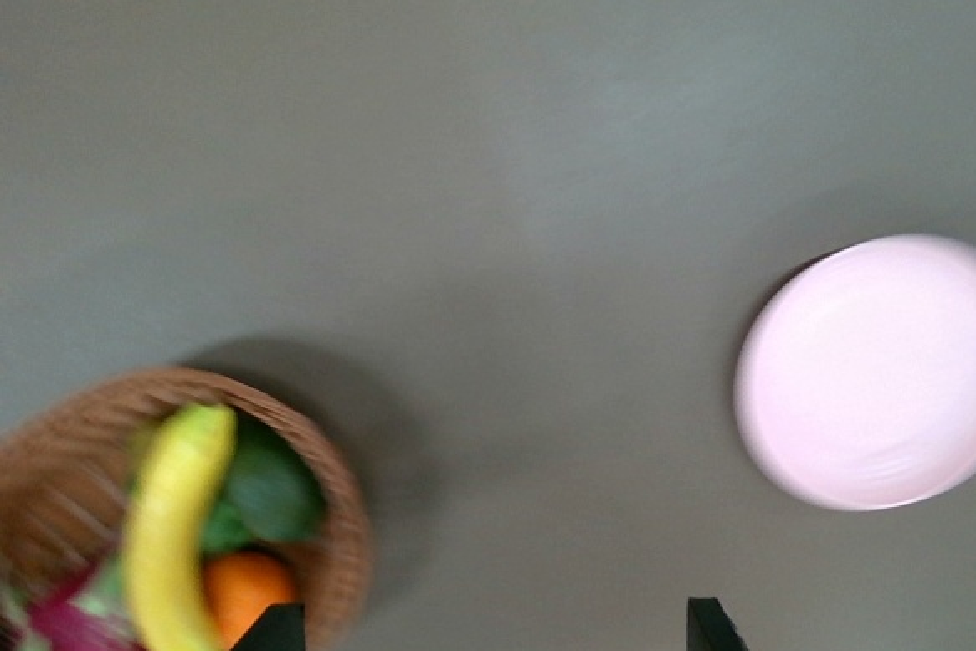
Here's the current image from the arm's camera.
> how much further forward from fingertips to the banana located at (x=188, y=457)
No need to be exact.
249 millimetres ahead.
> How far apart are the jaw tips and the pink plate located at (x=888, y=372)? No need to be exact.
Estimated at 413 millimetres.
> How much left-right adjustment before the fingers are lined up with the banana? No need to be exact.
Roughly 211 millimetres to the left.
